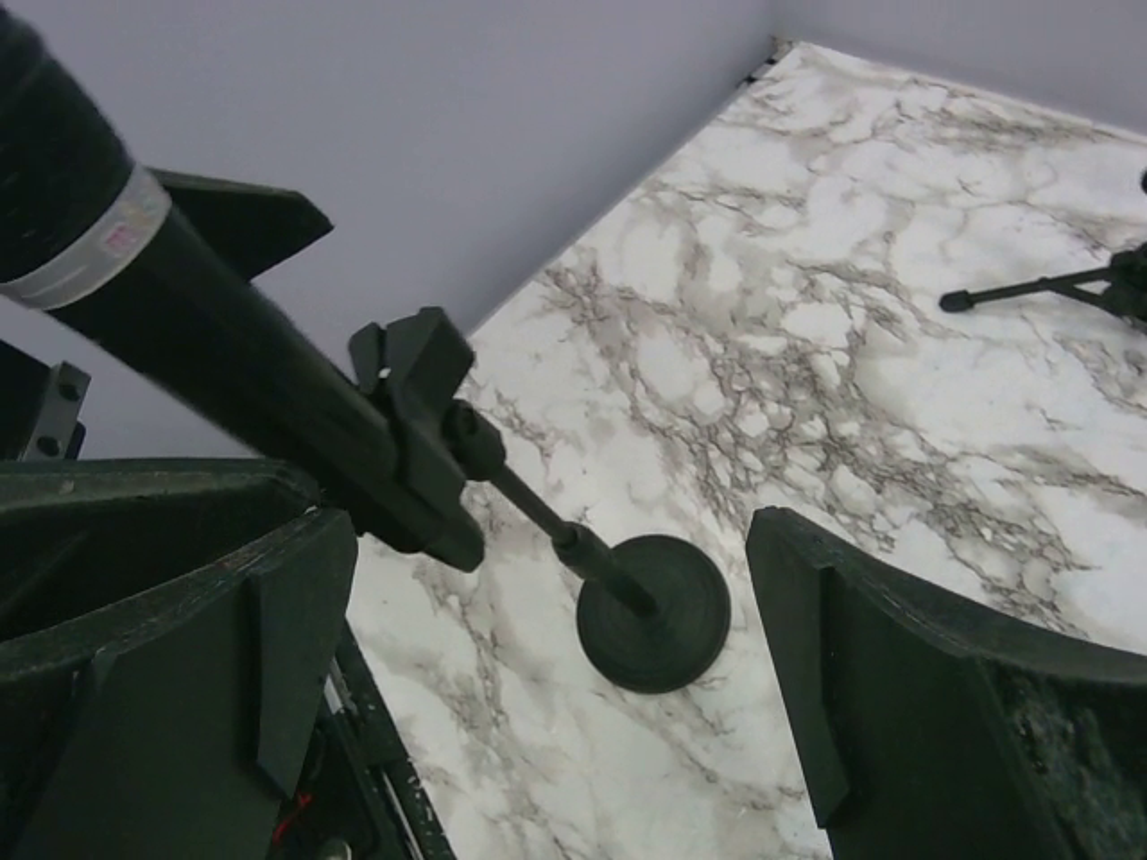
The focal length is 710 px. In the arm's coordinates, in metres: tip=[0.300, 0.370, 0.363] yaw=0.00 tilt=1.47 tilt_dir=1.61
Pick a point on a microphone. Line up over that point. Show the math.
Microphone: at (101, 255)
Spot straight below the gripper: (797, 763)
Gap right in the picture: about -0.061 m
Gap up in the picture: about 0.038 m
Picture right, in the arm's axes = (cos(yaw), sin(yaw)) = (cos(0.00), sin(0.00)) = (1.000, 0.000)
Picture up, in the arm's axes = (-sin(yaw), cos(yaw)) = (0.000, 1.000)
Move = gap right * picture right + gap up * picture up = -0.061 * (1.000, 0.000) + 0.038 * (0.000, 1.000) = (-0.061, 0.038) m
Goal = tip + move = (0.300, 0.370) + (-0.061, 0.038) = (0.239, 0.408) m
Length of the move = sqrt((-0.061)^2 + 0.038^2) = 0.072 m
Lined up before the move (within 0.02 m)? 0.072 >= 0.02, so no
